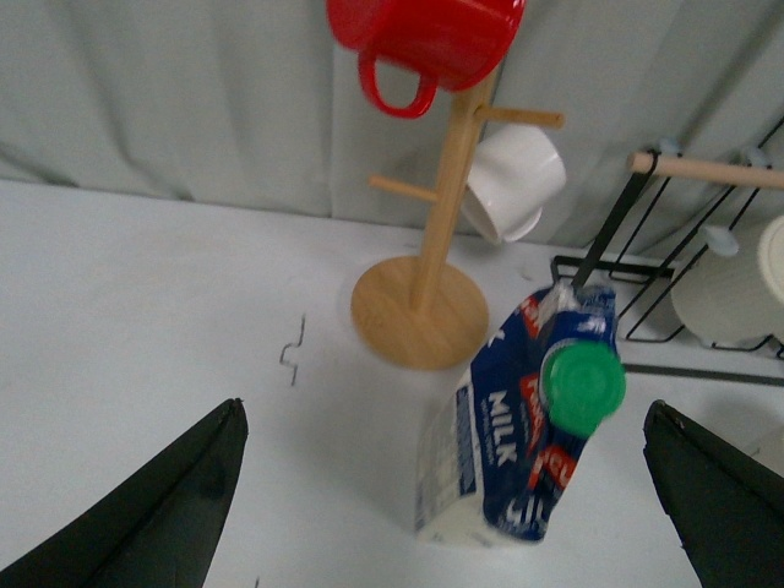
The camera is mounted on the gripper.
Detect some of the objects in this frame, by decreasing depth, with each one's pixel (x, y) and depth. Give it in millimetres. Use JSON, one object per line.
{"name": "black wire dish rack", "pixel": [648, 317], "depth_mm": 468}
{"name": "wooden mug tree", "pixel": [422, 311], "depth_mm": 429}
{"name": "white mug", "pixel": [725, 297], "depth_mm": 342}
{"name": "white mug", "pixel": [513, 172], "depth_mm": 337}
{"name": "milk carton", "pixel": [495, 462], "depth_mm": 250}
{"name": "red mug", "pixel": [452, 44], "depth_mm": 221}

